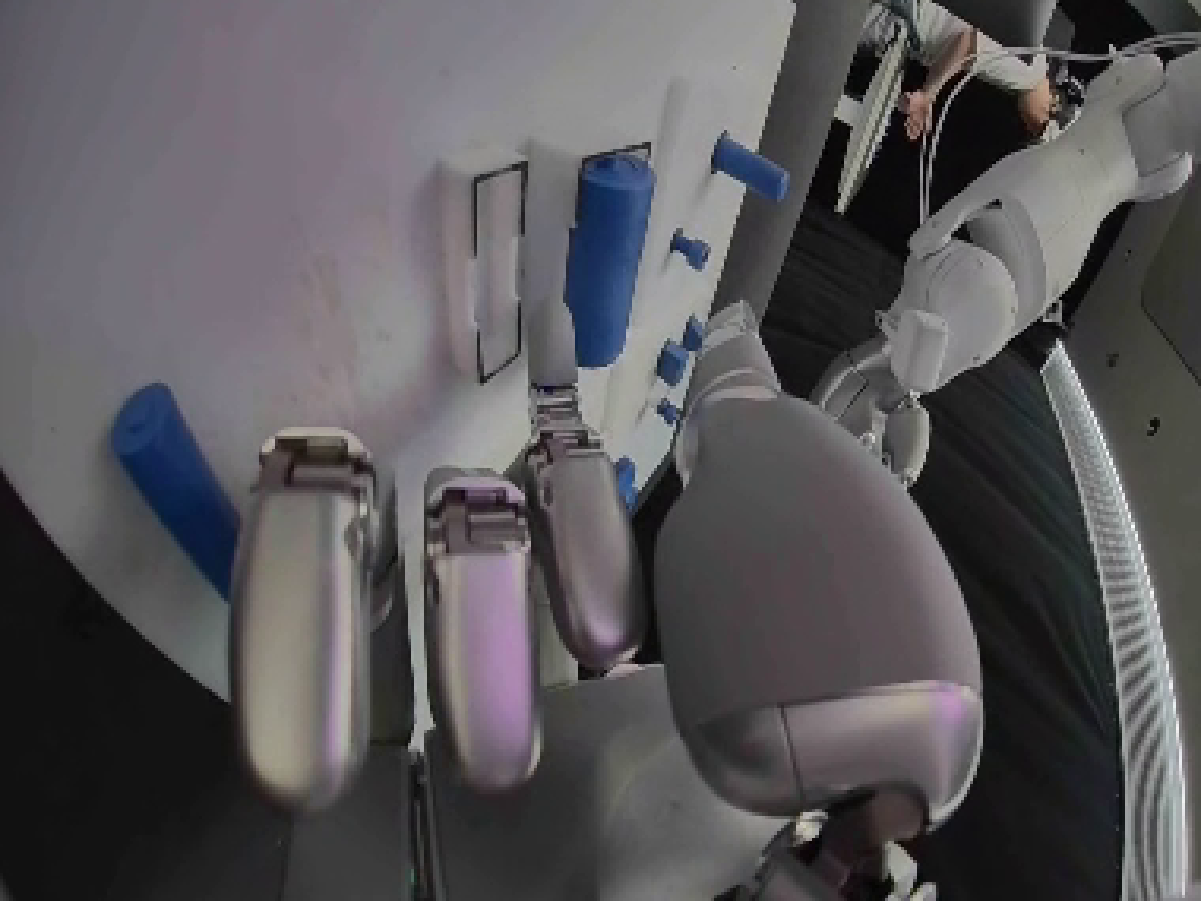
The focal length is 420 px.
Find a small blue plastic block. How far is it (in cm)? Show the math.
Location: (608, 257)
Endpoints: (570, 251), (639, 261)
Size in the image = √((639 - 570)² + (261 - 251)²) = 70 px
Real size ≈ 2.2 cm
Depth = focal length × real size / size in the image = 420 × 2.2 / 70 = 13.2 cm
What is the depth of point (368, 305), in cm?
8.9
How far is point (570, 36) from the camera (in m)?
0.101
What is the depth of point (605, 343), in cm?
14.7
